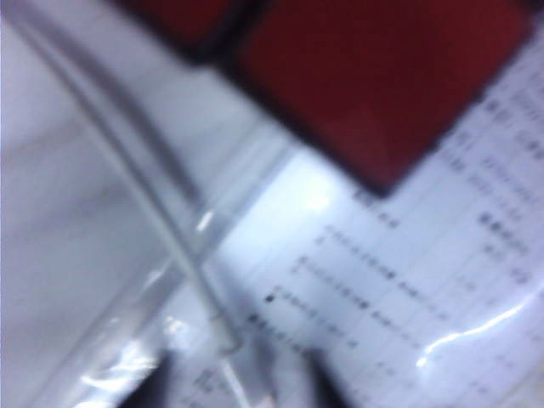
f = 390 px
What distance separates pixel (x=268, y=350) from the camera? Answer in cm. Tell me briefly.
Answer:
The distance between the lens and pixel (x=268, y=350) is 10.0 cm.
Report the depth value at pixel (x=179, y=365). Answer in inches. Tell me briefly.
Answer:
From the viewpoint of this photo, pixel (x=179, y=365) is 3.9 in away.
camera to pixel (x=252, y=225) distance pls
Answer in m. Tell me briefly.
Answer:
Pixel (x=252, y=225) appears at a camera distance of 0.090 m.
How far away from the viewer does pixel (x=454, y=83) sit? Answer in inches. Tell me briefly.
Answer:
Pixel (x=454, y=83) sits 3.1 in from the camera.
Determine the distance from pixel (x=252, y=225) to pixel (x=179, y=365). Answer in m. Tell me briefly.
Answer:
Straight-line distance, pixel (x=252, y=225) to pixel (x=179, y=365): 0.042 m.
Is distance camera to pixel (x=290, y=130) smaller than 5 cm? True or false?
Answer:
False.
